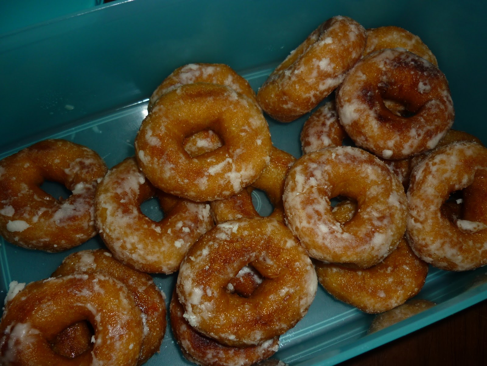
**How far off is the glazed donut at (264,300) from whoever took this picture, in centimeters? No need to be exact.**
Looks like 33 centimeters.

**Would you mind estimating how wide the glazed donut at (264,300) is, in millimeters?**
About 82 millimeters, judging by the image.

